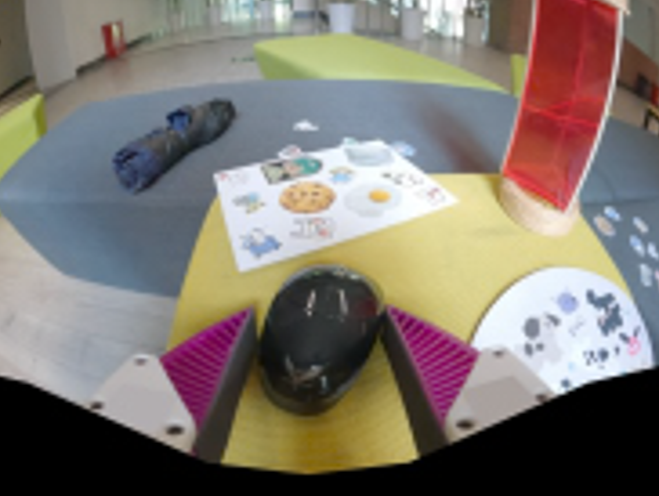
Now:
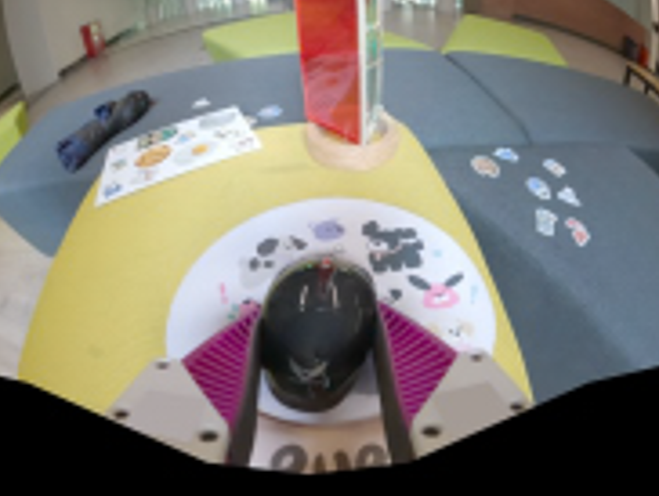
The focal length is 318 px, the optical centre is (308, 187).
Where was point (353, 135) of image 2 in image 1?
[560, 202]
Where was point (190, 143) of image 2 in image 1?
[355, 184]
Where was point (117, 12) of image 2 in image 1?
[140, 15]
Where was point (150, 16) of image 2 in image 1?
[172, 23]
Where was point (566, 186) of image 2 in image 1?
[650, 242]
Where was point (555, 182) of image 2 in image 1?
[644, 239]
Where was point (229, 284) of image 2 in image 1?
hidden
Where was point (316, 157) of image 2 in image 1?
[522, 220]
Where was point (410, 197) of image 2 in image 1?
[597, 262]
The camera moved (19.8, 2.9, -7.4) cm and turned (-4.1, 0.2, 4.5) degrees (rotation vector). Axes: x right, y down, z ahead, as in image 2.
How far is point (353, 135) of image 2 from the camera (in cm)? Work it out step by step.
Match in image 1: (560, 202)
Lens distortion: too large to triangulate
Estimated depth ≈ 30.5 cm
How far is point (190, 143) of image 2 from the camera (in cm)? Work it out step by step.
Match in image 1: (355, 184)
Lens distortion: too large to triangulate
Estimated depth ≈ 38.9 cm
